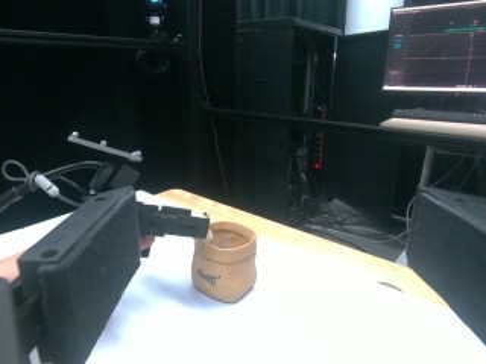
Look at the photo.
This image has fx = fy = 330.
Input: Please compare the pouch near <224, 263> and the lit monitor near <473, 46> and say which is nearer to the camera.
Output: The pouch.
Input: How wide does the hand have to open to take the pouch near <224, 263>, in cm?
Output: ~7.5 cm.
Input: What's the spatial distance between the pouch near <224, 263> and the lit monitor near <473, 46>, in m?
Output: ~1.471 m.
